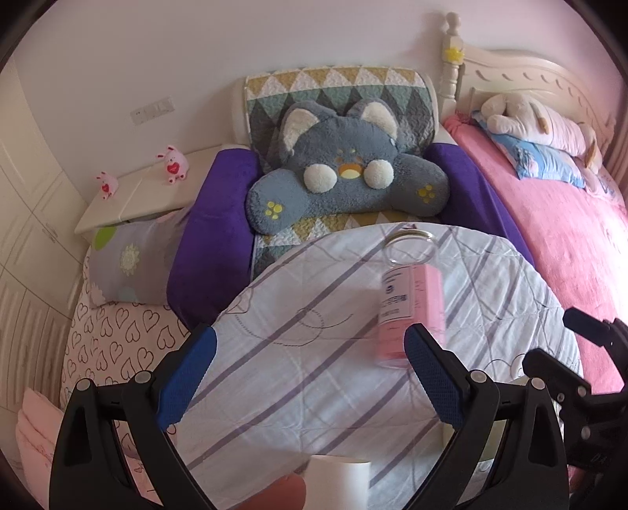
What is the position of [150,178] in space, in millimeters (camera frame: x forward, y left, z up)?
(969, 791, 399)

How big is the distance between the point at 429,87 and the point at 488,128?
0.29 metres

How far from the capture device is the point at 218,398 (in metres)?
0.22

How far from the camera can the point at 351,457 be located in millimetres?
172

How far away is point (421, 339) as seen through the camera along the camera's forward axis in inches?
3.69

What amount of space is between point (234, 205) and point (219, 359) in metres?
0.48

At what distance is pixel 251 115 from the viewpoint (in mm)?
715

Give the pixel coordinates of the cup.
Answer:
(491, 443)

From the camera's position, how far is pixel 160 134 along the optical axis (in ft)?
2.98

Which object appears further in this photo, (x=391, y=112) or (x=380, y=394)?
(x=391, y=112)

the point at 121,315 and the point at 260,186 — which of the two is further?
the point at 121,315

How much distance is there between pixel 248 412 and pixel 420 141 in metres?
0.91

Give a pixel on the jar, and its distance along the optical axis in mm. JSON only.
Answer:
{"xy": [408, 302], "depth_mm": 197}

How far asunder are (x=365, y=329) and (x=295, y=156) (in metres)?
0.60

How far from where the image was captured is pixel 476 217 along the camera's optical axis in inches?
20.48

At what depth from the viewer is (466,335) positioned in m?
0.23

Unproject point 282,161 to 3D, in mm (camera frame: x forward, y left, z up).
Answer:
(725, 84, 310)

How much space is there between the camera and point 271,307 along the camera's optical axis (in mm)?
274
